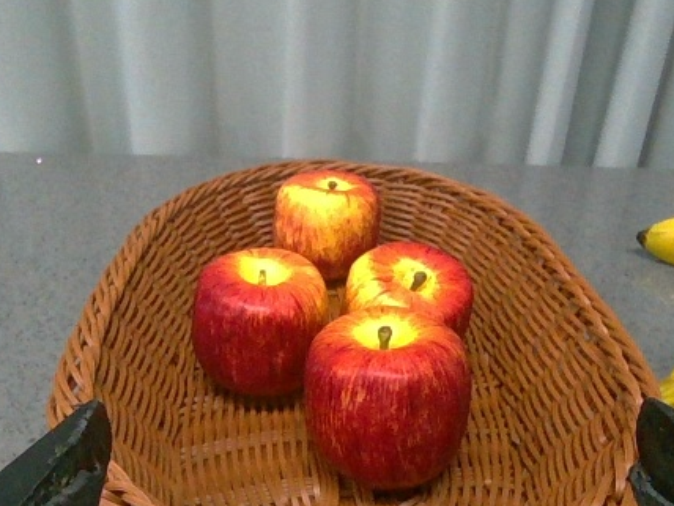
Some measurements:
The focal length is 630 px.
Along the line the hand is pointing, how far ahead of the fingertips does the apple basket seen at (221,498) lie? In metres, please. 0.102
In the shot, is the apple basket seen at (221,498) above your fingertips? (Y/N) N.
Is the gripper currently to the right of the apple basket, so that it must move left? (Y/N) Y.
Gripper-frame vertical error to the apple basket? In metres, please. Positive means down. 0.139
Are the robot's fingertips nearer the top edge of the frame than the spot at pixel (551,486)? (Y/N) Y.
